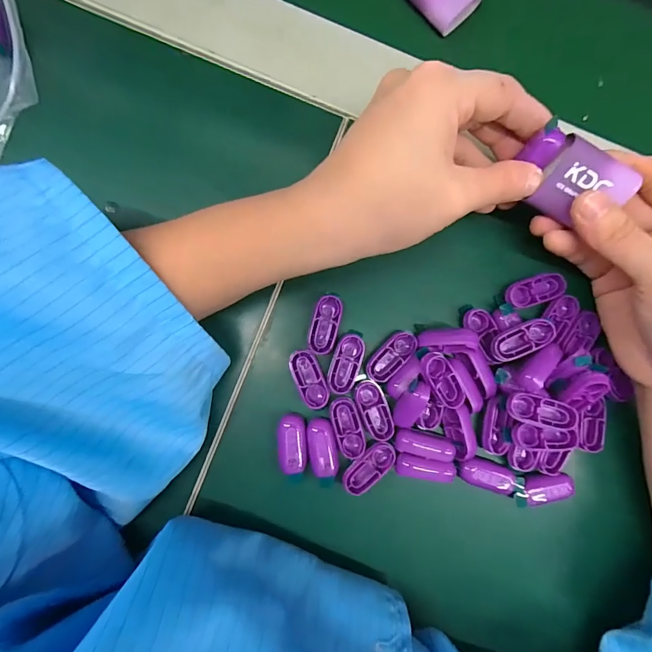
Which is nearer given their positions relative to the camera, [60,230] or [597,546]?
[60,230]

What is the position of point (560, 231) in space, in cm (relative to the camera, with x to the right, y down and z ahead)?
(11.9, -4.8, 20.2)

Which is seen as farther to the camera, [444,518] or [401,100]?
[444,518]

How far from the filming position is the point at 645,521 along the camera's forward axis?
0.228 metres

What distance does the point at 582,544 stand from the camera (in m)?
0.239

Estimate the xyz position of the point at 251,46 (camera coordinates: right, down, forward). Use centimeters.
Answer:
(-4.4, -16.5, 23.5)

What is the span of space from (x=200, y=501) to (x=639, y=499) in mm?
252

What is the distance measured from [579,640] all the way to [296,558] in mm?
179

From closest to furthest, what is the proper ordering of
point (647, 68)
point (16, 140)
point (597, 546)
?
point (16, 140)
point (597, 546)
point (647, 68)

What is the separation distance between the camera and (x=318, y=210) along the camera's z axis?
0.171 m

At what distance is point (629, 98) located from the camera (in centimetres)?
32.8

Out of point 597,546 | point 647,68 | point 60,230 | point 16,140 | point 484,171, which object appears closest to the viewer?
point 60,230

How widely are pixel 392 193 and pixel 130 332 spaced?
0.121 meters

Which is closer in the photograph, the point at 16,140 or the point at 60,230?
the point at 60,230

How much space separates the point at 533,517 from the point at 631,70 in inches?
13.61

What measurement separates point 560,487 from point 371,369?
4.96 inches

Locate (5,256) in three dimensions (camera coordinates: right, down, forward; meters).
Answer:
(-0.112, -0.024, 0.138)

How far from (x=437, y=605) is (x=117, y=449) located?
0.709 feet

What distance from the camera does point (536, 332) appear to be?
21.9 centimetres

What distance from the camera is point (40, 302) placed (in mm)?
145

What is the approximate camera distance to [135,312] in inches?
6.28

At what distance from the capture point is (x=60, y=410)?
0.559 feet

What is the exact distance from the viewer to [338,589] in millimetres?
194
